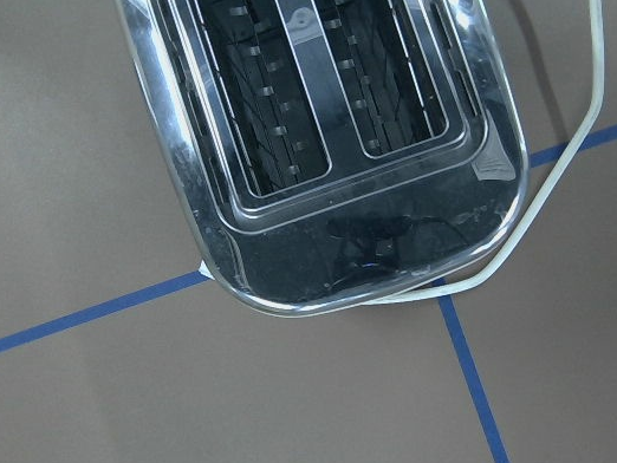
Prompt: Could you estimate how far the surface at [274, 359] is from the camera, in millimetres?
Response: 425 mm

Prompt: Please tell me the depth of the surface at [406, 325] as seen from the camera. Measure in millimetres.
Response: 414 mm

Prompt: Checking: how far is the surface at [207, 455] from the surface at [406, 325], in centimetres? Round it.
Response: 19 cm

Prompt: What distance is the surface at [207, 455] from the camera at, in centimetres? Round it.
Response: 43 cm

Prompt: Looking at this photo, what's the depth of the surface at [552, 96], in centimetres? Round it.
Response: 41 cm

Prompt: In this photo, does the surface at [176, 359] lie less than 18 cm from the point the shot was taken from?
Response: no

